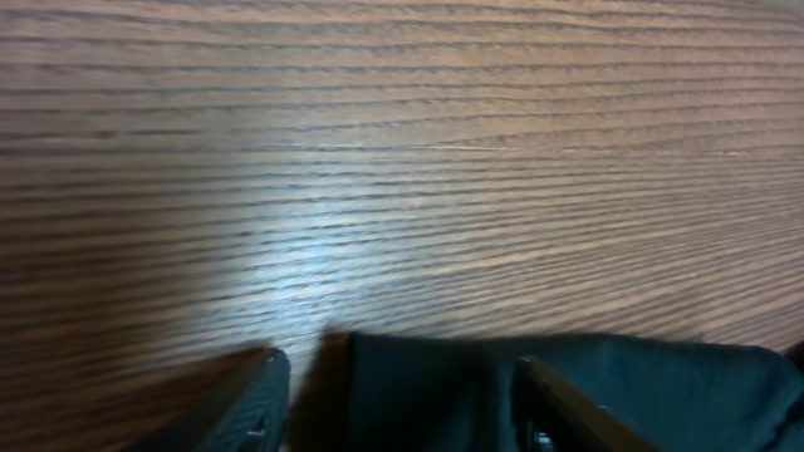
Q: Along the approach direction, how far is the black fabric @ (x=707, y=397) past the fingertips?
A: Estimated 4.5cm.
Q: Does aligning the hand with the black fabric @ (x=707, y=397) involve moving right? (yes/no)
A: yes
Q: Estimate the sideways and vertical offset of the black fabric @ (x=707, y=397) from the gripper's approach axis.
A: The gripper should go 12.3cm right and 6.0cm down.
